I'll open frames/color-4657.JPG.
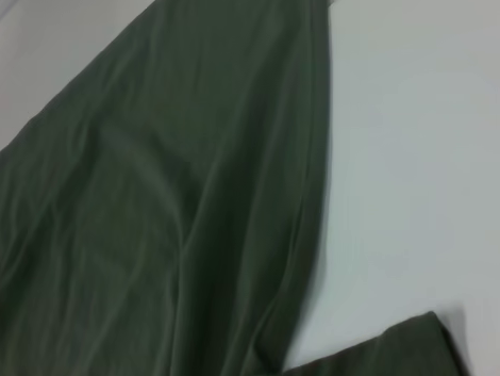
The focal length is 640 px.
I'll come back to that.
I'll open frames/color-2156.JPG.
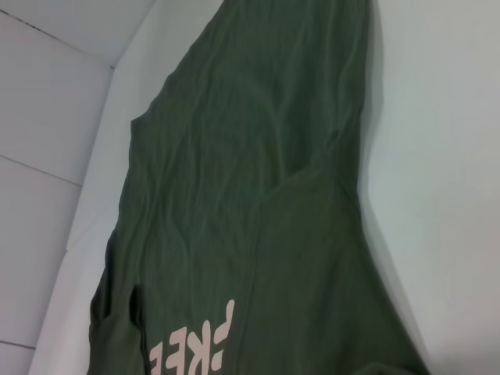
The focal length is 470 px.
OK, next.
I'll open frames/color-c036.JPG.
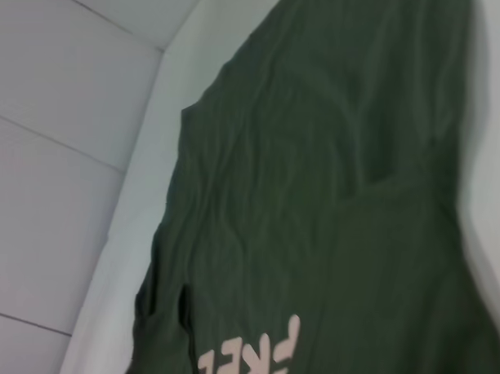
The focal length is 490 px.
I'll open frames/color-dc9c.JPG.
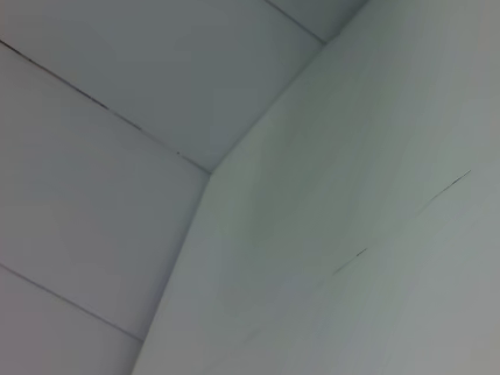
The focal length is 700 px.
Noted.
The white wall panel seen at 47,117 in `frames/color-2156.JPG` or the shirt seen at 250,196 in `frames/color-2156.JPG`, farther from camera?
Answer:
The more distant is the white wall panel.
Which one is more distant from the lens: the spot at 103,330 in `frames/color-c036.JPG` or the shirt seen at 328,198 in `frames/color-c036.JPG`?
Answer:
Probably the spot at 103,330 in `frames/color-c036.JPG`.
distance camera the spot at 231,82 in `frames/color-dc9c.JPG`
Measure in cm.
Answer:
Looks like 127.2 centimetres.
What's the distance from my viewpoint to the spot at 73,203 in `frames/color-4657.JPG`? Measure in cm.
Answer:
It's 53.7 centimetres away.
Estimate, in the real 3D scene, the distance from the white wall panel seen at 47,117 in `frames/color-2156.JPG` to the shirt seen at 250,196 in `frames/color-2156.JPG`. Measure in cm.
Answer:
Close to 95.3 centimetres.
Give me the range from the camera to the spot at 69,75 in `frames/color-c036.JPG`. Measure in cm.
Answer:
Its depth is about 119.6 centimetres.
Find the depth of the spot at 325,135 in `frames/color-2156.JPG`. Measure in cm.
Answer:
About 35.0 centimetres from the camera.
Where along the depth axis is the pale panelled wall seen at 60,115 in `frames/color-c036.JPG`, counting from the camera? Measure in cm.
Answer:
Around 114.8 centimetres.
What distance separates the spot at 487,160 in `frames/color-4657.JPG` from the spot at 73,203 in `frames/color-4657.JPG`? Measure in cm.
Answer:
Best guess: 36.6 centimetres.
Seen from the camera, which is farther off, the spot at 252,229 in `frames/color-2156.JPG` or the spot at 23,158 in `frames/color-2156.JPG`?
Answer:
The spot at 23,158 in `frames/color-2156.JPG` sits farther back.
